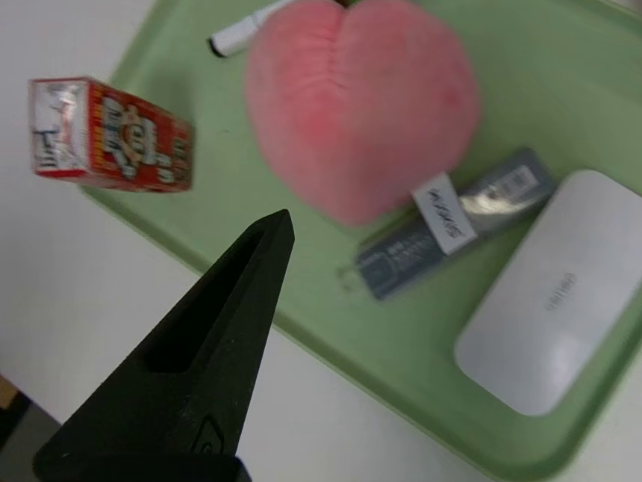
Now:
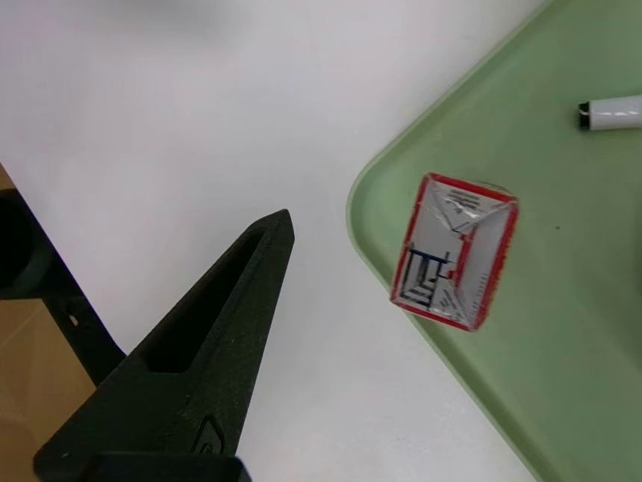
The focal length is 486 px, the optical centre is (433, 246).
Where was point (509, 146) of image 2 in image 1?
[178, 88]
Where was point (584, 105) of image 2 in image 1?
[210, 40]
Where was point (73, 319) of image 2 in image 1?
out of view
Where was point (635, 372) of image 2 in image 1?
[302, 211]
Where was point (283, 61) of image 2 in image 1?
[5, 84]
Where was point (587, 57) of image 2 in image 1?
[213, 11]
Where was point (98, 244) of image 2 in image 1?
out of view
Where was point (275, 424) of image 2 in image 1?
[63, 361]
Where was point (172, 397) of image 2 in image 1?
on the gripper
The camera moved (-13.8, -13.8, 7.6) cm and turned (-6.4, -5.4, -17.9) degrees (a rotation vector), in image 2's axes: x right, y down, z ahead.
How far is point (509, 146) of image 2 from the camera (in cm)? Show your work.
In image 1: (178, 88)
Lens distortion: small
With the camera's turn undone = (178, 88) rotated by (6.4, 5.4, 17.9) degrees = (291, -32)
Disparity in x = 291 - 509 = -218 px
Pixels from centre = 291 - 433 = -142 px
Depth = (focal length * move right - pixels from centre * move ahead) / disparity = (486 * (-13.8) - (-142) * 7.6) / (-218) = (-6706.8 - (-1079.2)) / (-218) = -5627.6 / (-218) = 25.8 cm
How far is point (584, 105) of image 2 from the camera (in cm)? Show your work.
In image 1: (210, 40)
Lens distortion: small
With the camera's turn undone = (210, 40) rotated by (6.4, 5.4, 17.9) degrees = (334, -74)
Disparity in x = 334 - 584 = -250 px
Pixels from centre = 334 - 433 = -99 px
Depth = (focal length * move right - pixels from centre * move ahead) / disparity = (486 * (-13.8) - (-99) * 7.6) / (-250) = (-6706.8 - (-752.4)) / (-250) = -5954.4 / (-250) = 23.8 cm
